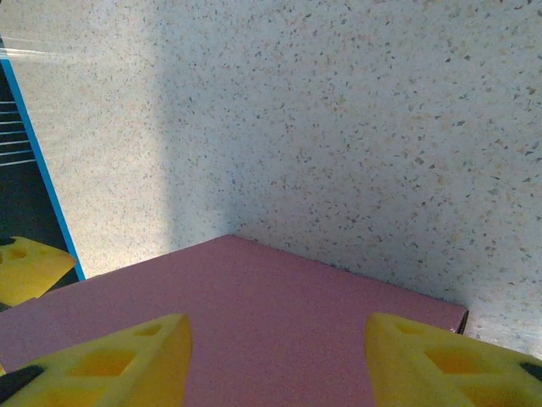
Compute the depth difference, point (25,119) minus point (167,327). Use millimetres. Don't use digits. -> five hundred twenty-nine millimetres
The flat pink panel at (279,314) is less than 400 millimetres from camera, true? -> yes
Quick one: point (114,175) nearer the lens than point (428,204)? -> no
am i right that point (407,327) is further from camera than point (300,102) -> no
